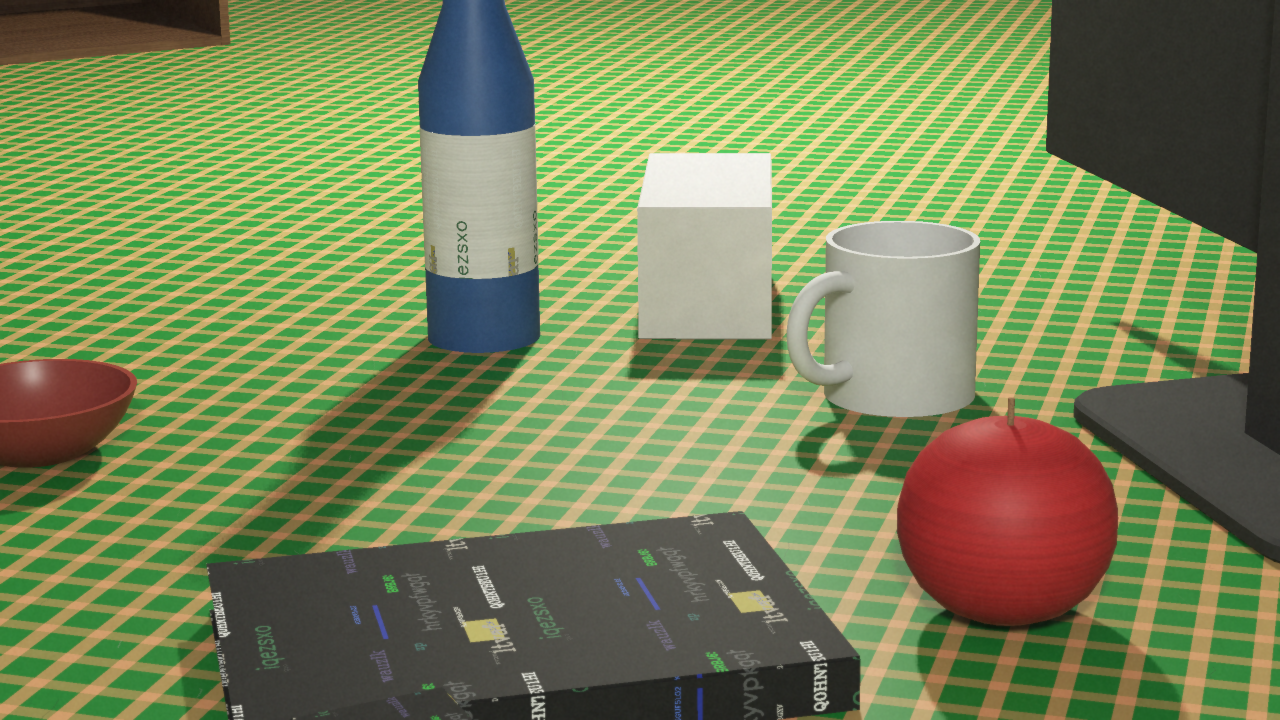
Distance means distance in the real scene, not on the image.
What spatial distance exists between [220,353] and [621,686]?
499 mm

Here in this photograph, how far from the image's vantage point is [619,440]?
1073 millimetres

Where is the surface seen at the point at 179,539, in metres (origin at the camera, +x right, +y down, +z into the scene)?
(-0.191, 0.074, 0.959)

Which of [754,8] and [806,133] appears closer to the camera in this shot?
[806,133]

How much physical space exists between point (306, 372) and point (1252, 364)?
46.6 cm

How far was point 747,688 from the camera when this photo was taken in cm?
78.6

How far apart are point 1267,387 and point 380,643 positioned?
0.432 m

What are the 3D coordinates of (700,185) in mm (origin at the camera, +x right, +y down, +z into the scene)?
(33, -94, 1254)

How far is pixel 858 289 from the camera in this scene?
3.580 feet

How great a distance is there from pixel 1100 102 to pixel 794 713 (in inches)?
20.90

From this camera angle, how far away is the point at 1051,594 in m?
0.836

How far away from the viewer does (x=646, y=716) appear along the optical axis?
78.0cm

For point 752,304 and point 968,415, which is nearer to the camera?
point 968,415

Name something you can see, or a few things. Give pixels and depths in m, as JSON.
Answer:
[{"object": "mug", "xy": [893, 319], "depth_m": 1.087}]

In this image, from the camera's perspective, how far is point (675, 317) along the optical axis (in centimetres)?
122.4

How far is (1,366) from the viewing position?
1.092 metres

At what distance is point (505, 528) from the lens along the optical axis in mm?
967

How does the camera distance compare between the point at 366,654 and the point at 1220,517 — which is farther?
the point at 1220,517
